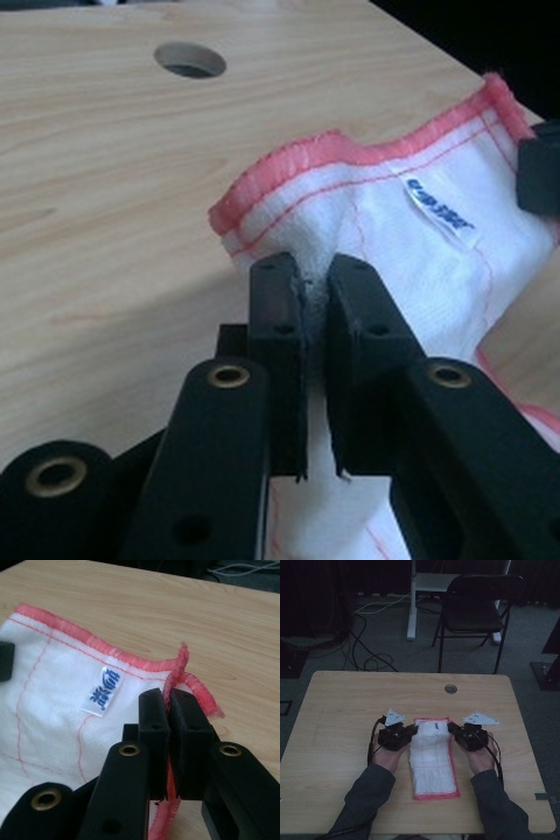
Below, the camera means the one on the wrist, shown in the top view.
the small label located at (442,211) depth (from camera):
0.142 m.
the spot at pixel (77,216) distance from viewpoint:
0.231 m.
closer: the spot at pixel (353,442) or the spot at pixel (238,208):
The spot at pixel (353,442).
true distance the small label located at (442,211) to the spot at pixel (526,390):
0.129 m.
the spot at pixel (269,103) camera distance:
0.335 m.
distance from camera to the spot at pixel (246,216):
0.110 m.
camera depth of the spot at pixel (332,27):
0.444 m.
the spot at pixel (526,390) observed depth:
0.230 m.
